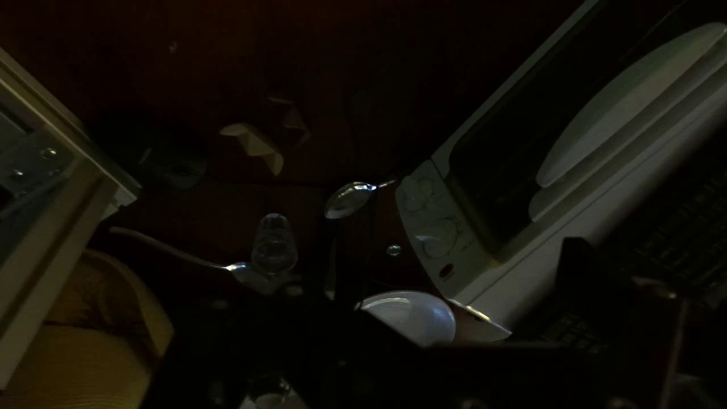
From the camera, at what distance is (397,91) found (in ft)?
1.486

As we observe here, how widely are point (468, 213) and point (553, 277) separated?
92mm

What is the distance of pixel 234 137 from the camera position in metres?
0.448

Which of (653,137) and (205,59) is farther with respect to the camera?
(205,59)

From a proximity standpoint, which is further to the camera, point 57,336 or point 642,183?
point 57,336

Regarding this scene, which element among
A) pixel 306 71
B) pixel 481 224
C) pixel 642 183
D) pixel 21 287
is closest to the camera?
pixel 21 287

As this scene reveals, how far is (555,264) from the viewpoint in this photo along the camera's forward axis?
1.175 feet

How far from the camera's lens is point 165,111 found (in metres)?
0.419

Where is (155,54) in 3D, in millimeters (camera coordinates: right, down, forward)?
(-197, -141, 388)

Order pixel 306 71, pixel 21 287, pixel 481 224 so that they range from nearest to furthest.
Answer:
pixel 21 287 → pixel 481 224 → pixel 306 71

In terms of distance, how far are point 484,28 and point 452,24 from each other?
0.115 feet

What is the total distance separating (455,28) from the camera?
1.395 feet

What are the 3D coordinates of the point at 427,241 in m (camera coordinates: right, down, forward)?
(0.059, 0.035, 0.404)

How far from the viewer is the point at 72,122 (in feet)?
1.291

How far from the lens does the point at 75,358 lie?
458 millimetres

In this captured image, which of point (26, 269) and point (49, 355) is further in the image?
point (49, 355)

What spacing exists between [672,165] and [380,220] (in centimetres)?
32.1

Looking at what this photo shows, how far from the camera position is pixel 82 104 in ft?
1.317

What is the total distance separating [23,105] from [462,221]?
39.5 centimetres

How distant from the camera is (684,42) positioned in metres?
0.272

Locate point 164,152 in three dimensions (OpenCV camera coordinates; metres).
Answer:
(-0.203, -0.054, 0.419)

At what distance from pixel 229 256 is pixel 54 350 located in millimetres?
204

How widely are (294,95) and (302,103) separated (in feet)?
0.038
